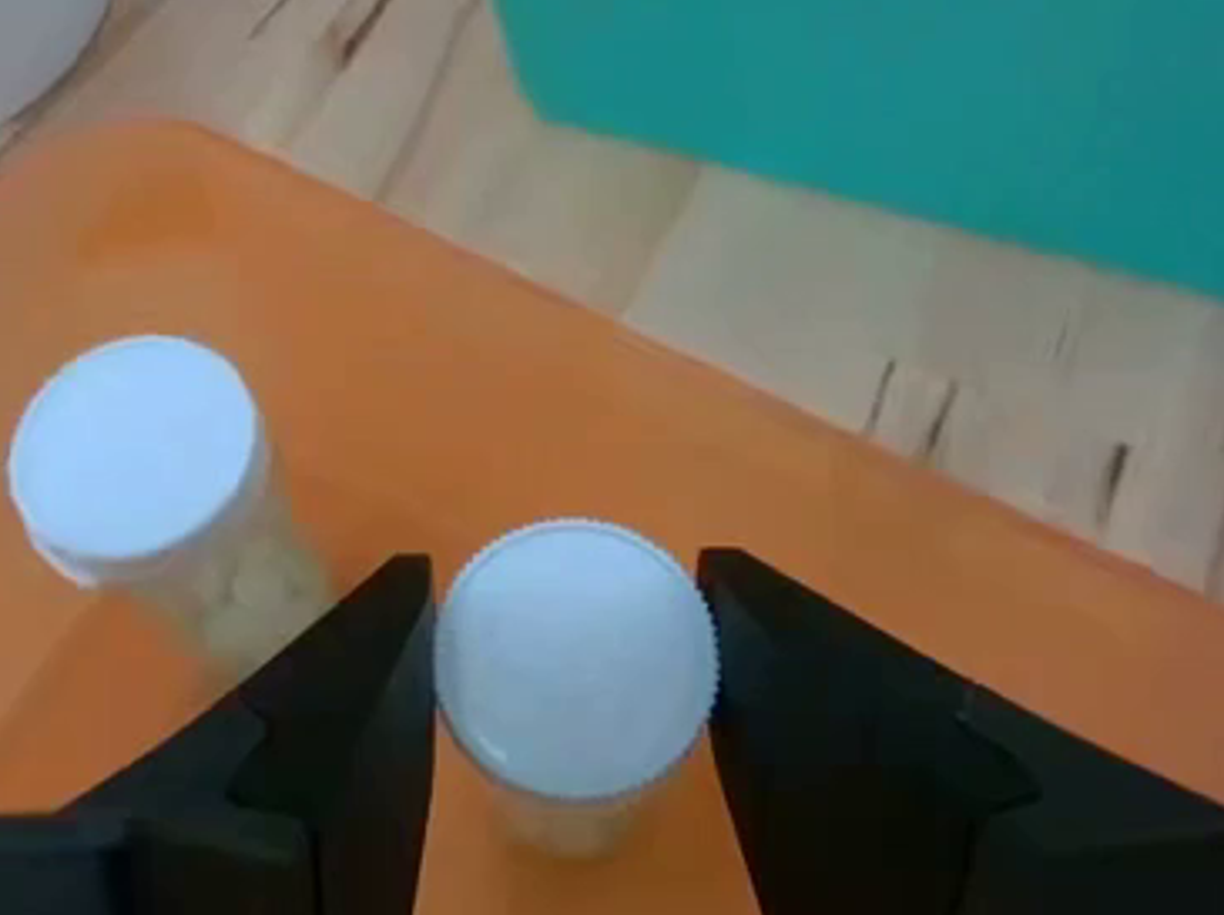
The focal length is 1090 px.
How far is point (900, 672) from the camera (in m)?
0.076
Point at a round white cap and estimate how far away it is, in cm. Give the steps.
Pixel: (575, 625)
Edges: (575, 521), (575, 799)
Size in the image = 799 - 521 = 278 px
True size: about 2.4 cm
Distance from the camera = focal length * true size / size in the image = 1090 * 2.4 / 278 = 9.4 cm
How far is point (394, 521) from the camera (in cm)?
17.5
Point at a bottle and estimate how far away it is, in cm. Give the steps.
Pixel: (152, 504)
Edges: (56, 568), (272, 461)
Size in the image = sqrt((272 - 56)^2 + (568 - 461)^2) = 241 px
True size: about 2.4 cm
Distance from the camera = focal length * true size / size in the image = 1090 * 2.4 / 241 = 10.9 cm
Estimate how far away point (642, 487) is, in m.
0.174
